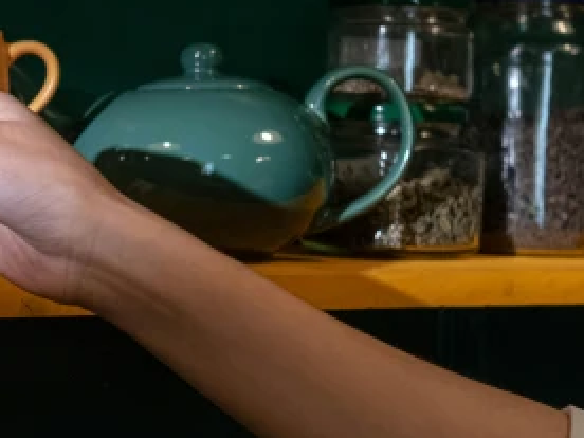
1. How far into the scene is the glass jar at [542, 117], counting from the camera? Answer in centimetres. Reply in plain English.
Close to 124.5 centimetres.
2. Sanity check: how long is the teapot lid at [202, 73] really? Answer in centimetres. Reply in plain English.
About 6.5 centimetres, I think.
